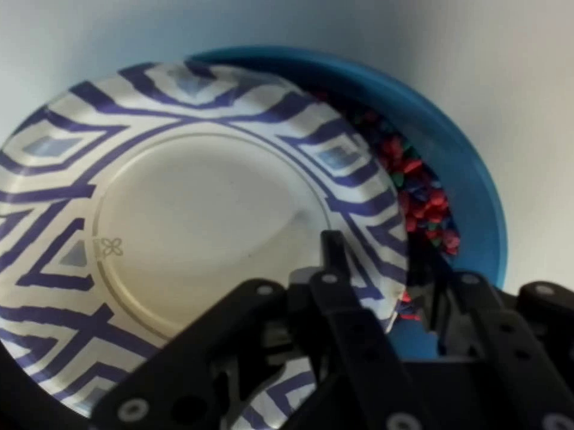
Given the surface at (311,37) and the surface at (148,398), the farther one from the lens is the surface at (311,37).
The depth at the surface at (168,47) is 19 cm.
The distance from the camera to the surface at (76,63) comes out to 20 cm.
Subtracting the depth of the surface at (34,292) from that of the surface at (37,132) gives -3 cm.
